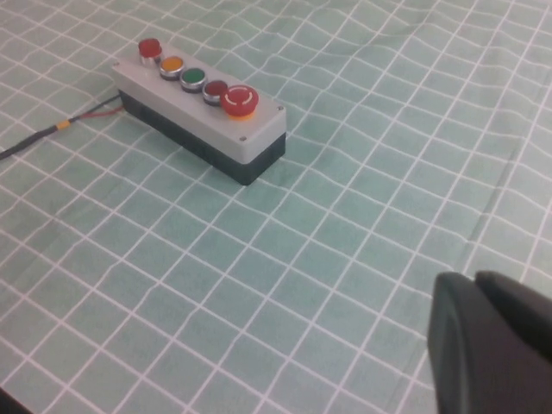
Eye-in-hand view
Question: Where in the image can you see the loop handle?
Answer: Loop handle not found

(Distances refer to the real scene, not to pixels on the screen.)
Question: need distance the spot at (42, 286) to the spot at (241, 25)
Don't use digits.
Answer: Forty-five centimetres

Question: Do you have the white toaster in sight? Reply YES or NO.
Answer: NO

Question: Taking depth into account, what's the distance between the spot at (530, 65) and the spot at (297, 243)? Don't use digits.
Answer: Forty-two centimetres

